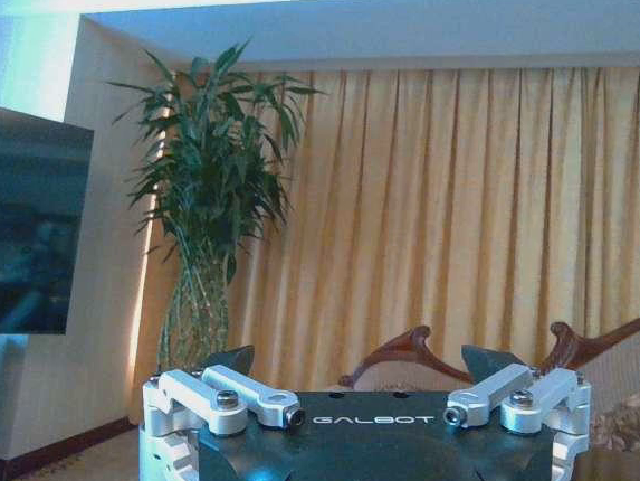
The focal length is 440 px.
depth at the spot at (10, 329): 187.1 cm
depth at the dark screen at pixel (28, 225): 192.5 cm
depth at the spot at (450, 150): 248.5 cm
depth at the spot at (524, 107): 240.8 cm
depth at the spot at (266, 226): 271.7 cm
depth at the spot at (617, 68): 233.3 cm
